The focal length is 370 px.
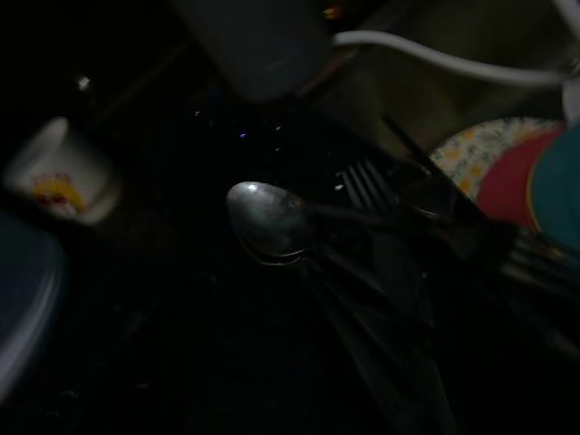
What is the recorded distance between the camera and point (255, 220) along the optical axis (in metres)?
0.257

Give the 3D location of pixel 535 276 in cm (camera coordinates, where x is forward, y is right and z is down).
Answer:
(15.8, 10.5, 2.6)

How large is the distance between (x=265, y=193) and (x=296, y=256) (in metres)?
0.056

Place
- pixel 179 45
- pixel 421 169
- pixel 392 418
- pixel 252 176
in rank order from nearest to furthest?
pixel 392 418 → pixel 421 169 → pixel 252 176 → pixel 179 45

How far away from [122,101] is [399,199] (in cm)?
35.6

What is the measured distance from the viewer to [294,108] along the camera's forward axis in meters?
0.342

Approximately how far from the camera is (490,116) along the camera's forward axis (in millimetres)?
444

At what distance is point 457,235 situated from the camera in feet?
0.576

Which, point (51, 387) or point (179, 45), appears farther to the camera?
point (179, 45)

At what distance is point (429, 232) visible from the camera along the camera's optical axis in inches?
7.63

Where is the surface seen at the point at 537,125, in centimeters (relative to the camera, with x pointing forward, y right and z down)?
(43.1, 28.9, -10.6)

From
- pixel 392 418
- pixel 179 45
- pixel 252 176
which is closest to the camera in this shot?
pixel 392 418

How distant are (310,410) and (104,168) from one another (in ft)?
1.007

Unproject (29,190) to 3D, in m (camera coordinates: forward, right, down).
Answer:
(0.345, -0.247, -0.024)

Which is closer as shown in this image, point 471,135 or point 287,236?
point 287,236

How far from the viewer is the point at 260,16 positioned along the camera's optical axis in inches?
11.57

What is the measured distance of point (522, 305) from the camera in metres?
0.120

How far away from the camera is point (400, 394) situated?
0.162m

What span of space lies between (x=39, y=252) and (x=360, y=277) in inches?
11.84

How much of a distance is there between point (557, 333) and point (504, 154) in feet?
1.123

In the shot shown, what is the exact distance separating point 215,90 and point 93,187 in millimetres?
174

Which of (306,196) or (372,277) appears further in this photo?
(306,196)

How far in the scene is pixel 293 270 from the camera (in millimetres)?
231
